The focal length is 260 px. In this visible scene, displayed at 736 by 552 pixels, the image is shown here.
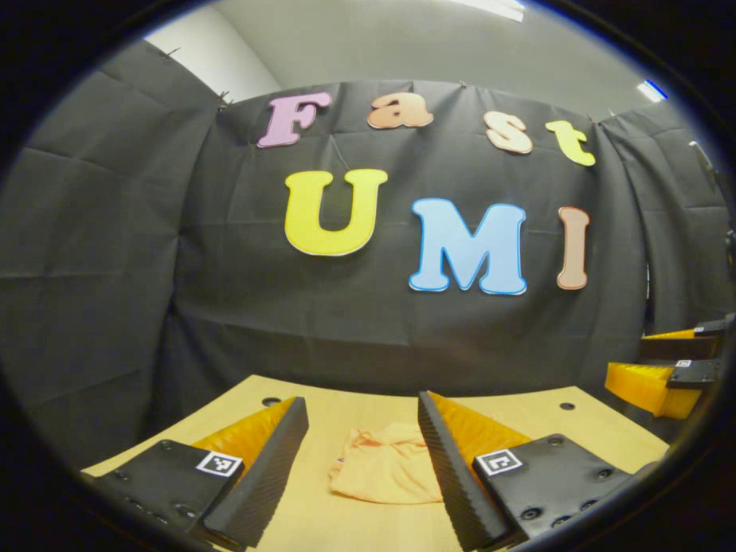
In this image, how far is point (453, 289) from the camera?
734 millimetres

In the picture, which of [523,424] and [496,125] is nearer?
[523,424]

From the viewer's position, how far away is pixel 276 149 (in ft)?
2.766

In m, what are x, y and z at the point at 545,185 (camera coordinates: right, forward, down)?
(0.648, 0.713, -0.385)

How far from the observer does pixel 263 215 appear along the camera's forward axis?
819 mm

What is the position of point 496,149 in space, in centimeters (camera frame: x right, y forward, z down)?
(46.8, 73.7, -52.9)

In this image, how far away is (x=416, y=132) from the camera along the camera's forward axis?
785 mm

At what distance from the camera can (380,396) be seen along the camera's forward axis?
713 mm

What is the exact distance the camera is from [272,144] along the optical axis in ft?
2.789

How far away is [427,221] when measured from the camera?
748mm

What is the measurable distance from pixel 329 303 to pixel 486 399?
615mm

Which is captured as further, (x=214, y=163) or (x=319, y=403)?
(x=214, y=163)

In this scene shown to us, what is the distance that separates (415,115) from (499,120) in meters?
0.343

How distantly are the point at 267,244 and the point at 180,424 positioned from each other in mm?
683

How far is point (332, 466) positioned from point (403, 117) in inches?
48.40

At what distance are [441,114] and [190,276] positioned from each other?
1214 mm

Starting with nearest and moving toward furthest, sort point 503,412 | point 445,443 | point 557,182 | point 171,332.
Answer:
1. point 445,443
2. point 503,412
3. point 557,182
4. point 171,332

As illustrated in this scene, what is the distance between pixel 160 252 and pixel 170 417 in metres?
0.849

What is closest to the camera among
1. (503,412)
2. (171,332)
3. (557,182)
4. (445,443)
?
(445,443)

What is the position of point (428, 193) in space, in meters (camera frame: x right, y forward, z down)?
(0.191, 0.759, -0.298)

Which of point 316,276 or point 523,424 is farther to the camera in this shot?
point 316,276

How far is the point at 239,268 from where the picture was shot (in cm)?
81.1

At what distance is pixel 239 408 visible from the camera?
0.539 m
